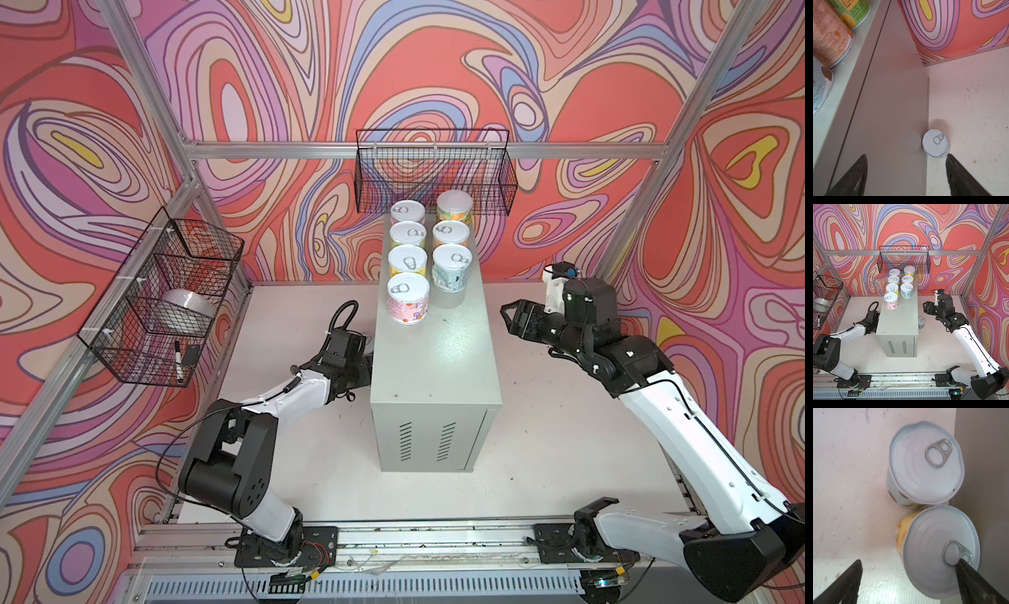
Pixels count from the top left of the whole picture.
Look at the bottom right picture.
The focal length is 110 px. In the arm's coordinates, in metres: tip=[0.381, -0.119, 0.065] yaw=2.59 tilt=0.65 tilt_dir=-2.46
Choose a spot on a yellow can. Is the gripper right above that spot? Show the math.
Yellow can: pixel (940, 552)
Going straight down, the gripper lands at: (907, 567)
Error right in the image ≈ 0.030 m
Error up in the image ≈ 0.011 m
Image right, in the arm's axes = (cos(yaw), sin(yaw)) = (cos(2.59), sin(2.59)) = (-0.852, 0.524)
Image up, in the arm's axes = (-sin(yaw), cos(yaw)) = (-0.524, -0.852)
Move = error right × image right + error up × image up = 0.030 × (-0.852, 0.524) + 0.011 × (-0.524, -0.852) = (-0.031, 0.006) m
Goal = tip + move = (0.381, -0.119) + (-0.031, 0.006) = (0.350, -0.113) m
Length of the move = √((-0.031)² + 0.006²) = 0.032 m
Lined up (within 0.02 m)? 0.032 ≥ 0.02, so no
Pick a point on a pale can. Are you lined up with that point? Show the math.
Pale can: pixel (926, 463)
Going straight down, the gripper lands at: (907, 567)
Error right in the image ≈ 0.018 m
Error up in the image ≈ 0.085 m
Image right, in the arm's axes = (cos(yaw), sin(yaw)) = (cos(2.59), sin(2.59)) = (-0.852, 0.524)
Image up, in the arm's axes = (-sin(yaw), cos(yaw)) = (-0.524, -0.852)
Move = error right × image right + error up × image up = 0.018 × (-0.852, 0.524) + 0.085 × (-0.524, -0.852) = (-0.060, -0.063) m
Goal = tip + move = (0.381, -0.119) + (-0.060, -0.063) = (0.321, -0.182) m
Length of the move = √((-0.060)² + (-0.063)²) = 0.087 m
Lined up (within 0.02 m)? 0.087 ≥ 0.02, so no
